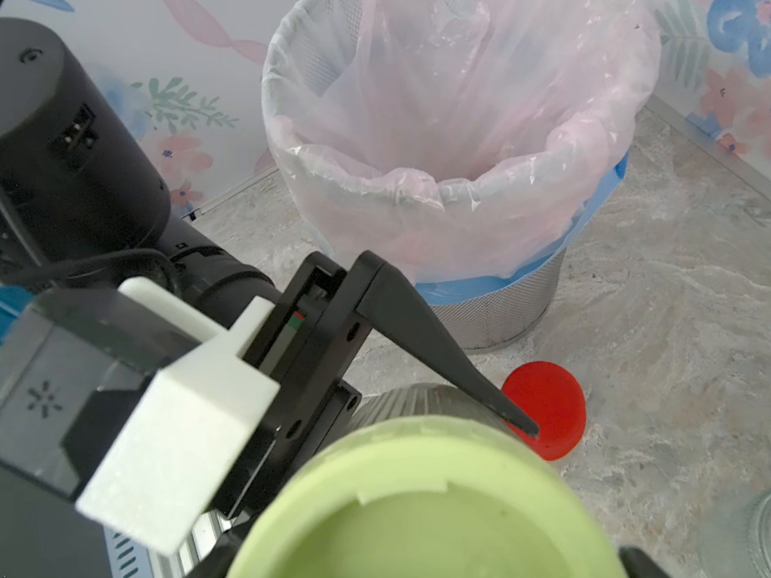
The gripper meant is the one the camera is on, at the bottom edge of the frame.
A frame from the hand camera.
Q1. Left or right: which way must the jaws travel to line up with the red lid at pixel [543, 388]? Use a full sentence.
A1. The side of the gripper that the red lid at pixel [543, 388] is on is the right.

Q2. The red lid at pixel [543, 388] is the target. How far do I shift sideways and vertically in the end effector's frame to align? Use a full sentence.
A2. The alignment correction needed for the red lid at pixel [543, 388] in the tool frame is 3.3 inches to the right and 4.6 inches down.

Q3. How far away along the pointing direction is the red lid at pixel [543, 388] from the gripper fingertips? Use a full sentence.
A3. The gripper's remaining advance to be level with the red lid at pixel [543, 388] is 9.1 inches.

